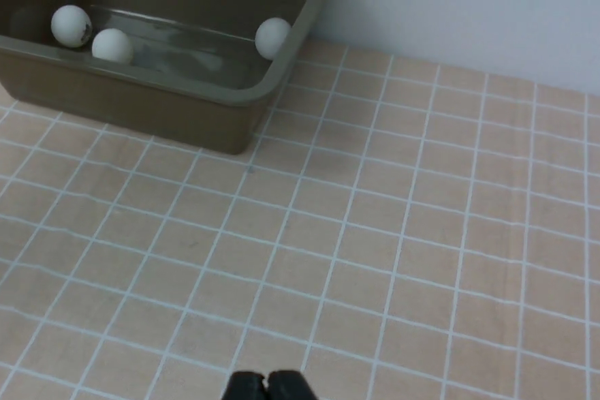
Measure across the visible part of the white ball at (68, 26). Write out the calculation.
Actual size: about 4.1 cm
Edge pixels: (51, 26), (91, 26)
Size in the image = 91 - 51 = 40 px
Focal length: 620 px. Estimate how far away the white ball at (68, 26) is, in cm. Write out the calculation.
Distance from the camera = focal length * actual size / size in the image = 620 * 4.1 / 40 = 63.5 cm
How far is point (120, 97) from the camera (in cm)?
53.2
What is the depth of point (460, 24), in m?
0.610
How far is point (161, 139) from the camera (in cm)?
57.5
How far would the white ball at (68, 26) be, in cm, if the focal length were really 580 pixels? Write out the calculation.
Distance from the camera = focal length * actual size / size in the image = 580 * 4.1 / 40 = 59.5 cm
